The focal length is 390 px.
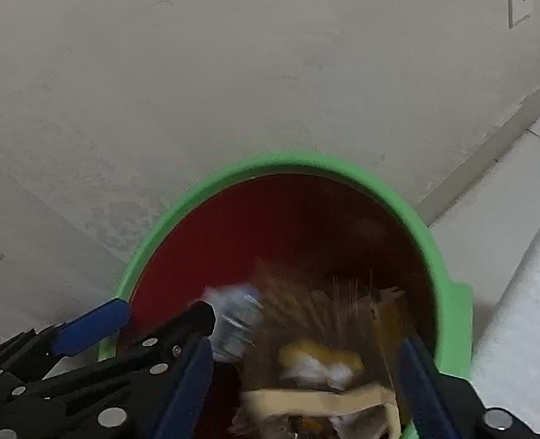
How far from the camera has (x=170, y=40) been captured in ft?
1.010

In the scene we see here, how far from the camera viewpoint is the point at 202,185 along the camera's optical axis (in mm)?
291

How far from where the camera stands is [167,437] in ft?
0.242

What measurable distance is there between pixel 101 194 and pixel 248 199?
159mm

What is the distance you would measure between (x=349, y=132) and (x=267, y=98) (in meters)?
0.139

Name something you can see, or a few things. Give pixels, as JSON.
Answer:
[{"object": "loose brown carton", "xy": [321, 326]}]

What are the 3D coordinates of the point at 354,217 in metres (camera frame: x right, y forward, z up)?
(0.058, 0.264, 0.001)

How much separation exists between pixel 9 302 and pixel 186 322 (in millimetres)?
313

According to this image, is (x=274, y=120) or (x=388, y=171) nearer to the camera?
(x=274, y=120)

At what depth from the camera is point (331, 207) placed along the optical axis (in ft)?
0.903

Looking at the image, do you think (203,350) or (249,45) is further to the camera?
(249,45)

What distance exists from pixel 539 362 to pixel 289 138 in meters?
0.348

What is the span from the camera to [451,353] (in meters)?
0.165

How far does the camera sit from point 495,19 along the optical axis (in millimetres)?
493

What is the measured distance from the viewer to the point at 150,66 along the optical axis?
31.3cm

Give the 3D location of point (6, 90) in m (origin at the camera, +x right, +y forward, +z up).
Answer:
(-0.217, 0.253, 0.108)

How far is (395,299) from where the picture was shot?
28.1 centimetres

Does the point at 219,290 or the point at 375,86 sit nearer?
the point at 219,290
